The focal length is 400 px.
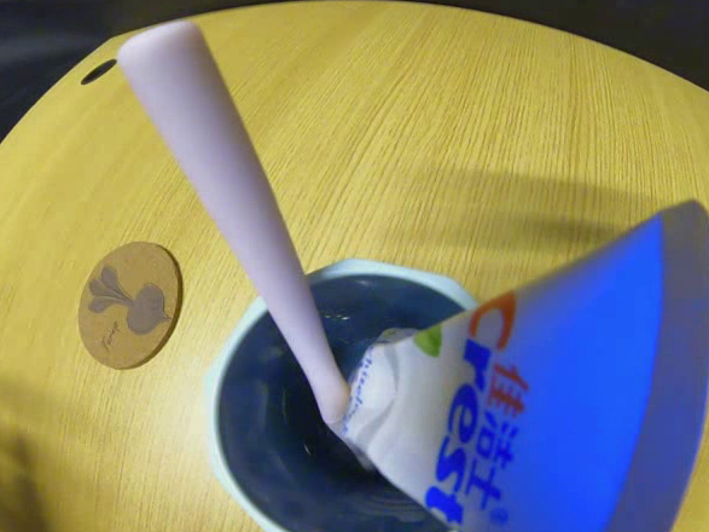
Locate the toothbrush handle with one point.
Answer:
(227,189)

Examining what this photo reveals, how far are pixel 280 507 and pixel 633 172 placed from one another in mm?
280

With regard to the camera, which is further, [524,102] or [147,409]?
[524,102]

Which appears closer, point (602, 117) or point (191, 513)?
point (191, 513)

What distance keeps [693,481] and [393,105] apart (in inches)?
13.05

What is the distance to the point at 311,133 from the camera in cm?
24.6

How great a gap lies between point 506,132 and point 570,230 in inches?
3.37

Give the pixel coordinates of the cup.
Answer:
[239,497]

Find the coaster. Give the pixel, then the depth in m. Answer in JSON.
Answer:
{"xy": [128, 304], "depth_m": 0.213}

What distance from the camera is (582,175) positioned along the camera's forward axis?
20.8cm

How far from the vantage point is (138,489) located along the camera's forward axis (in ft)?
0.549

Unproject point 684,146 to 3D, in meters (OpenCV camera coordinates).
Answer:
(0.249, -0.126, 0.209)

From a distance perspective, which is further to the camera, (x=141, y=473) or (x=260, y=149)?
(x=260, y=149)

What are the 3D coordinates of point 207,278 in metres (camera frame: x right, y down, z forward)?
(-0.085, 0.005, 0.212)

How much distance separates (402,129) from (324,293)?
0.603 feet

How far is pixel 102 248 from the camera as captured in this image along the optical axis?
0.237m

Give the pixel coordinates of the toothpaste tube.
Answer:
(565, 426)

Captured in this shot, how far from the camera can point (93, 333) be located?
21.0 cm

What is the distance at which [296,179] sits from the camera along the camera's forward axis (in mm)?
231

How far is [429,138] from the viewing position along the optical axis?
0.763 ft

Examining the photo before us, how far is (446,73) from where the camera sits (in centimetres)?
25.8
